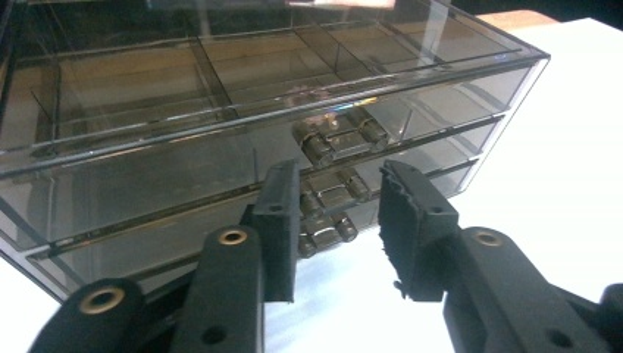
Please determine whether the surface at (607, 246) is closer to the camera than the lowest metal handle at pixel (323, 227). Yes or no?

no

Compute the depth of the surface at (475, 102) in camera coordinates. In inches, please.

6.2

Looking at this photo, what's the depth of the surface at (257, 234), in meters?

0.074

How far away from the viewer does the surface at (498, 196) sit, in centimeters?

23.3

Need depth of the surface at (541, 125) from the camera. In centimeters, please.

30.0

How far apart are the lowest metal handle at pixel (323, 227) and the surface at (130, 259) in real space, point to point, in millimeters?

91

